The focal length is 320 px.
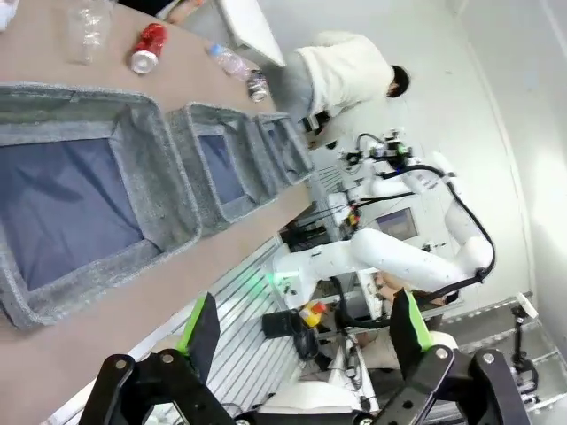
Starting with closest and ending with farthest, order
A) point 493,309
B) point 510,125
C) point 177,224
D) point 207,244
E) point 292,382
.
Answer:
point 177,224 < point 207,244 < point 292,382 < point 510,125 < point 493,309

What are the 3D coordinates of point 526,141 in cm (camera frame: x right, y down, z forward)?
(235.6, -75.3, 246.9)

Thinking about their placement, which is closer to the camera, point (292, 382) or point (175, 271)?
point (175, 271)

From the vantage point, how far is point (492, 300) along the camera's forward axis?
335.8cm

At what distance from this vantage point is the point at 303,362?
1081 mm

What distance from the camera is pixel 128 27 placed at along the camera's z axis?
509mm

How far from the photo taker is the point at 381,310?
229.2 cm

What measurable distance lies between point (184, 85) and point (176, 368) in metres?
0.692

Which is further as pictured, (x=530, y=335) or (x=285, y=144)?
(x=530, y=335)

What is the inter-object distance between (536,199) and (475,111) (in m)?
1.167

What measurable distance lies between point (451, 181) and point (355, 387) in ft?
2.818

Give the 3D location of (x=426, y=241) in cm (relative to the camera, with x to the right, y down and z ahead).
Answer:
(150.5, 25.2, 323.6)

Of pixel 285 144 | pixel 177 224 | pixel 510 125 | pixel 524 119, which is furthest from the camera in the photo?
pixel 510 125

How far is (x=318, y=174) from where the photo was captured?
2232 mm

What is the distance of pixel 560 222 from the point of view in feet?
7.208

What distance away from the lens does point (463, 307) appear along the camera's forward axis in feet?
11.503

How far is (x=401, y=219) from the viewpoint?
9.560ft

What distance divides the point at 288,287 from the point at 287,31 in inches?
127.39

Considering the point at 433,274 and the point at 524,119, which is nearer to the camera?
the point at 433,274

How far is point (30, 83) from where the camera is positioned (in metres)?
0.220

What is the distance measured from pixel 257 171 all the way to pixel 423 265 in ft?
1.799

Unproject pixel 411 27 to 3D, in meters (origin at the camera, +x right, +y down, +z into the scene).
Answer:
(1.408, -2.154, 2.990)

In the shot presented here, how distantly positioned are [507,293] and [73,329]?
428.8cm
